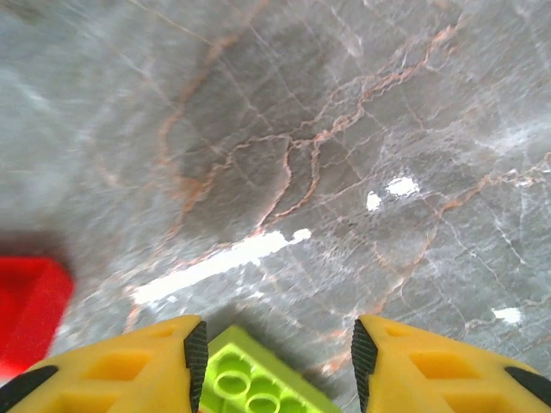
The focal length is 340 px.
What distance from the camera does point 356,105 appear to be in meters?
0.10

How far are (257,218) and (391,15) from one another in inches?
2.77

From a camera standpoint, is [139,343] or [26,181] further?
[26,181]

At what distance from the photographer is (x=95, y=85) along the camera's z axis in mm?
95

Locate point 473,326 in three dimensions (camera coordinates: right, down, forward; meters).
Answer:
(0.076, 0.048, 0.130)

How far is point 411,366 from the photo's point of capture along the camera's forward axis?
6.3 centimetres

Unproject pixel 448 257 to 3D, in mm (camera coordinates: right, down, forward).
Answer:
(60, 19, 118)

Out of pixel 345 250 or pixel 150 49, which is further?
pixel 345 250

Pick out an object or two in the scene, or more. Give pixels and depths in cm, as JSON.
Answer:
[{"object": "lime brick", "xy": [258, 383], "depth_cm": 12.7}]

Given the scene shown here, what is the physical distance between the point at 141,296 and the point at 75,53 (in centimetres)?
8.2

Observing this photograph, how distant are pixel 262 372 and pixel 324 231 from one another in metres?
0.06

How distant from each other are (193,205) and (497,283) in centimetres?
11.2

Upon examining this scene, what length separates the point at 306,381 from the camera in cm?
13.9

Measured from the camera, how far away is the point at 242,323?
128mm

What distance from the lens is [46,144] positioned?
101 mm

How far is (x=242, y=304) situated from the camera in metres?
0.12

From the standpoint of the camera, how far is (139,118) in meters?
0.10

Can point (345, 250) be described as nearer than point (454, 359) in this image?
No
